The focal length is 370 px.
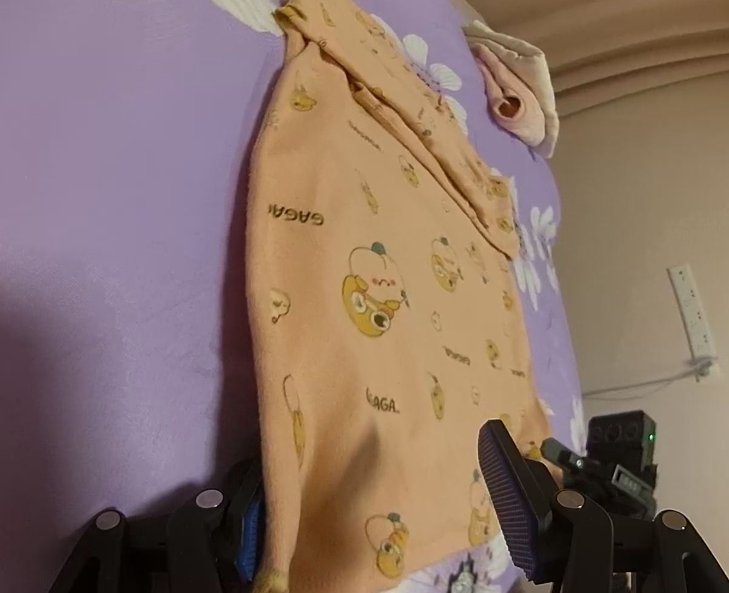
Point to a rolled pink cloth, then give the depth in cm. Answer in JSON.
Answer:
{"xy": [518, 98], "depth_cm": 56.3}

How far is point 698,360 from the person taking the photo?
832mm

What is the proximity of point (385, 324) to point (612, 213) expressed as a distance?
1.427m

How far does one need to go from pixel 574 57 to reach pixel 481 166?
128.3cm

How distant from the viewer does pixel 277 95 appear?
0.162m

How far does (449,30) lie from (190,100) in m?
0.563

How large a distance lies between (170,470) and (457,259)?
0.256 metres

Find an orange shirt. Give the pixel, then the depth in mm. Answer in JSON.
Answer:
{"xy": [373, 292], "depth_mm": 170}

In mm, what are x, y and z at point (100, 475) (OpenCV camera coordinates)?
(-64, 39, 64)

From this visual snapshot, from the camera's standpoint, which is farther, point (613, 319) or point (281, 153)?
point (613, 319)

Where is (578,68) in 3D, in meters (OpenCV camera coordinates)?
(0.898, -1.039, 1.216)

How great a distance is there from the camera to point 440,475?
0.164 meters

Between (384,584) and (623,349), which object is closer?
(384,584)

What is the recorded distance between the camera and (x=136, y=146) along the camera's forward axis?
9.8 centimetres

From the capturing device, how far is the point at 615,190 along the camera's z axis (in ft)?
3.951

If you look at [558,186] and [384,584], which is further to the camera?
[558,186]

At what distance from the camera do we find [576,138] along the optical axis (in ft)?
4.527

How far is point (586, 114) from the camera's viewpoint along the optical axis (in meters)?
1.385

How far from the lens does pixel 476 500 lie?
18.5 centimetres

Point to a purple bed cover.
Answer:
(71,232)
